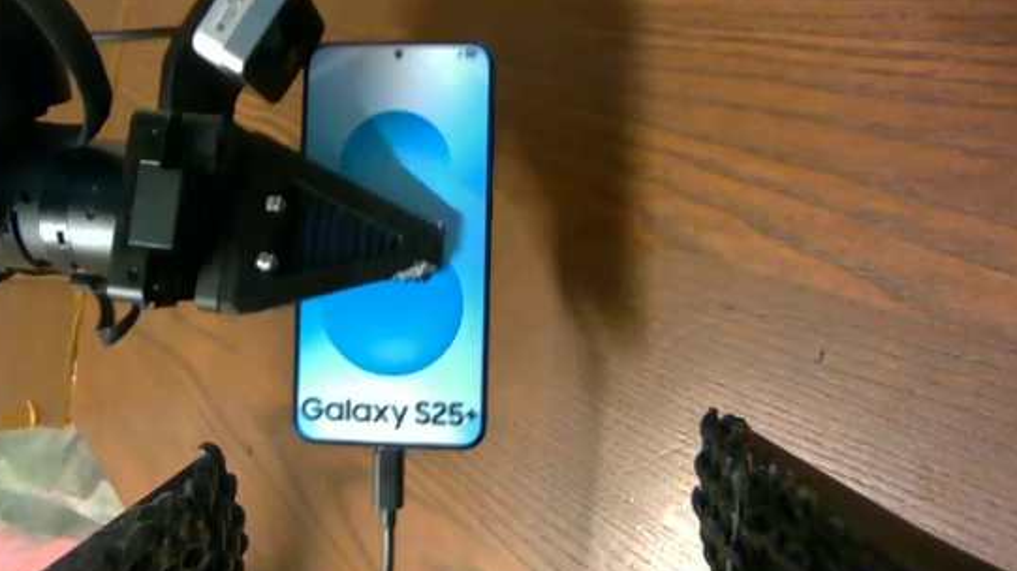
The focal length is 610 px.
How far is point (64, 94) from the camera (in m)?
0.23
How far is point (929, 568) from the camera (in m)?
0.06
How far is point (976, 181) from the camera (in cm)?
19.5
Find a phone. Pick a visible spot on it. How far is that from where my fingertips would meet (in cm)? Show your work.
Where the fingertips would meet: pixel (446, 493), depth ≈ 9.5 cm
Phone: pixel (401, 96), depth ≈ 23.2 cm
Ahead = object depth − fingertip depth = 23.2 − 9.5 = 13.7 cm
Right of the fingertips ≈ -1.7 cm
Down from the fingertips ≈ -10.1 cm
Straight-line distance = √(ahead² + right² + down²) = √(13.7² + (-1.7)² + (-10.1)²) = 17.1 cm
